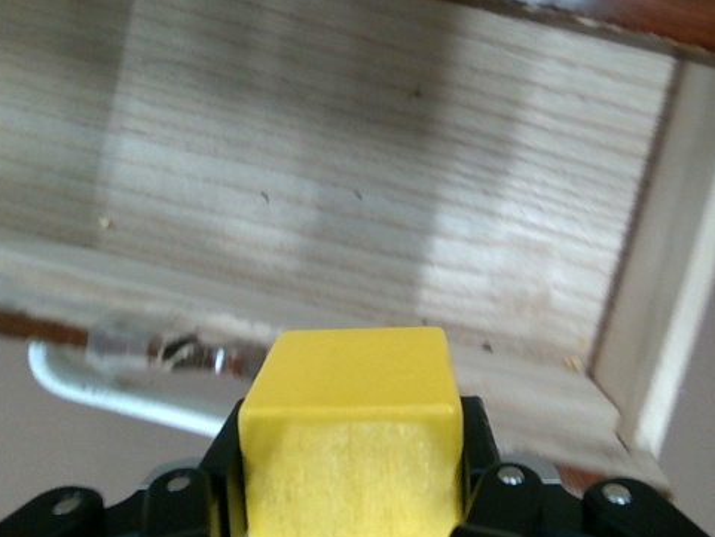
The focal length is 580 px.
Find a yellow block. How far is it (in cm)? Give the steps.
Pixel: (350, 417)
Endpoints: (243, 448), (461, 448)
Span in pixels = 461 - 243 = 218 px
Physical span ≈ 4.7 cm
Distance from the camera = focal length · physical span / span in pixels = 580 · 4.7 / 218 = 12.5 cm
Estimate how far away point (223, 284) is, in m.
0.25
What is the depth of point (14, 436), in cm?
37.7
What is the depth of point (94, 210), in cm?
25.4
